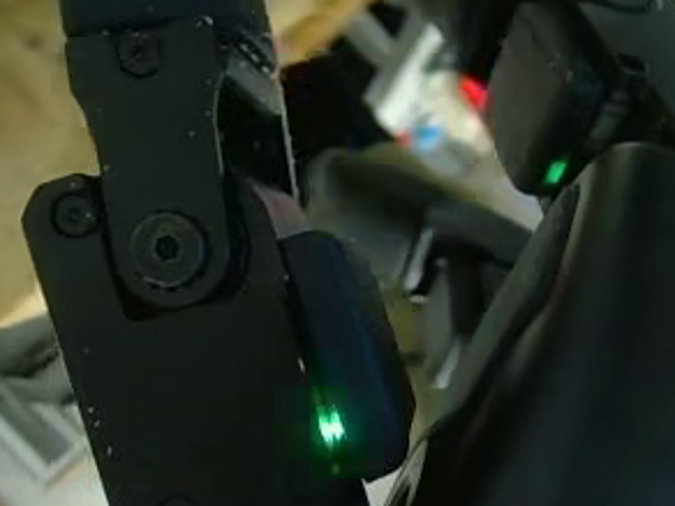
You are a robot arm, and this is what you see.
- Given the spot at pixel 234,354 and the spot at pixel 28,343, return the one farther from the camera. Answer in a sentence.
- When the spot at pixel 234,354 and the spot at pixel 28,343 are compared by camera distance, the farther is the spot at pixel 28,343.
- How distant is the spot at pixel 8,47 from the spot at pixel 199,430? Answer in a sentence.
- The spot at pixel 199,430 and the spot at pixel 8,47 are 8.1 centimetres apart.
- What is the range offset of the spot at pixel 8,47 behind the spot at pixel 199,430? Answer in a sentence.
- The distance from the camera to the spot at pixel 8,47 minus the distance to the spot at pixel 199,430 comes out to 4.8 centimetres.
